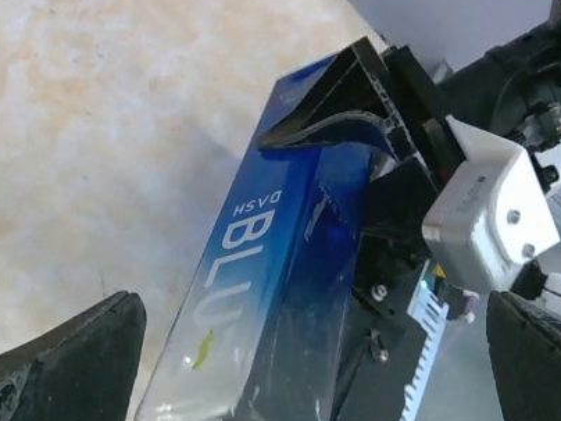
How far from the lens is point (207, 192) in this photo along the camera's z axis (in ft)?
1.483

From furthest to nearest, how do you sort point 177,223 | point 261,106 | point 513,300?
point 261,106 → point 177,223 → point 513,300

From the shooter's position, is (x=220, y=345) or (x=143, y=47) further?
(x=143, y=47)

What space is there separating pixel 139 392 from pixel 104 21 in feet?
0.911

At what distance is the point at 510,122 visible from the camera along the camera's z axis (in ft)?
0.938

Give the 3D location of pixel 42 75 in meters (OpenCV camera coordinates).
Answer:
(-0.158, -0.090, 0.411)

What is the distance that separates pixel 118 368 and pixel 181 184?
0.314 m

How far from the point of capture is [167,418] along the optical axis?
237mm

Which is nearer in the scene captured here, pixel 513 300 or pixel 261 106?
pixel 513 300

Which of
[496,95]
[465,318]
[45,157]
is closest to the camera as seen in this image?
[496,95]

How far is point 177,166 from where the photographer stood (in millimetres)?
446

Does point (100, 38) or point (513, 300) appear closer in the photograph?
point (513, 300)

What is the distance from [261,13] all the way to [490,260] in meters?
0.432

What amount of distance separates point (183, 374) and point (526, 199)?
15.2cm

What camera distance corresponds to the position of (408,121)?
302mm

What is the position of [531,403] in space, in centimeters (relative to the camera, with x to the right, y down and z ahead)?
(5.0, 3.8, 11.5)

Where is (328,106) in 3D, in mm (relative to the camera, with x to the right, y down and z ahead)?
(27, -57, 328)

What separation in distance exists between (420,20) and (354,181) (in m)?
0.483

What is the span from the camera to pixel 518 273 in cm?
22.8

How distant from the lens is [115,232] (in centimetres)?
39.2

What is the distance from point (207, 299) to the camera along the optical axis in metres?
0.272

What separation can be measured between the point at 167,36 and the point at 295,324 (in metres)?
0.320

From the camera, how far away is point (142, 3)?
0.496 m
